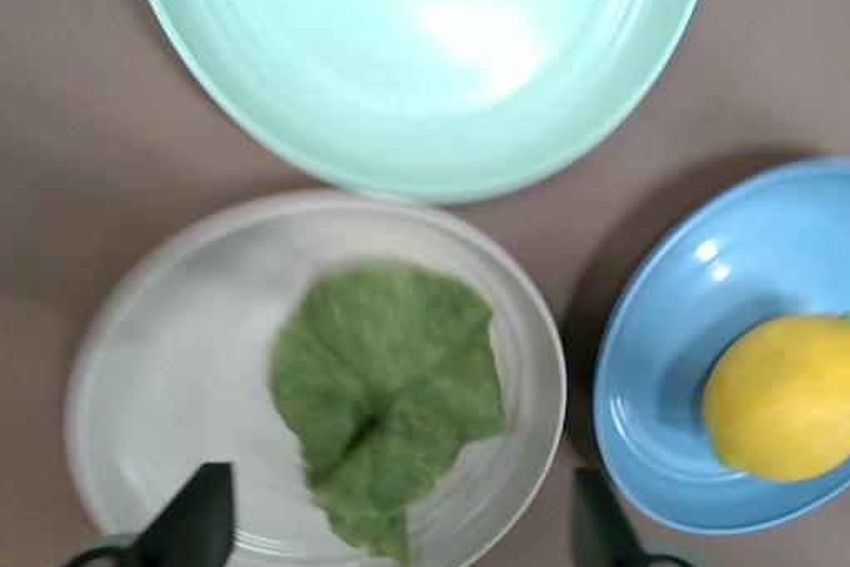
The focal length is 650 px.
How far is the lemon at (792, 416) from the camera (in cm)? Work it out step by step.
Real size: about 7.6 cm
Edges: (792, 316), (792, 481)
Size in the image = 481 - 316 = 165 px
Depth = focal length * real size / size in the image = 650 * 7.6 / 165 = 29.9 cm
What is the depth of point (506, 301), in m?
0.272
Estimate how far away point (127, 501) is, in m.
0.253
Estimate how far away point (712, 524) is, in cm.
33.4
